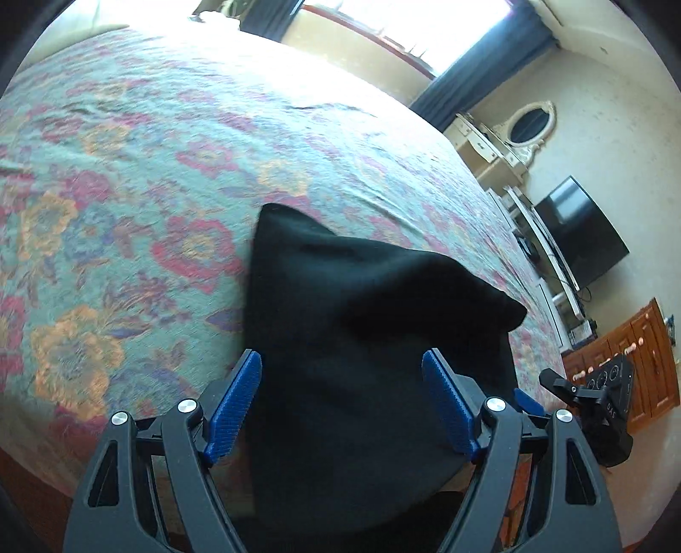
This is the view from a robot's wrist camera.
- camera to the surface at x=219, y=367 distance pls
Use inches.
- about 5.0 in
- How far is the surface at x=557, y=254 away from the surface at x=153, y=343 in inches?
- about 72.9 in
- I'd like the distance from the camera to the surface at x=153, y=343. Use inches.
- about 4.4 in
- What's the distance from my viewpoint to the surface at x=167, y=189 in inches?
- about 6.5 in
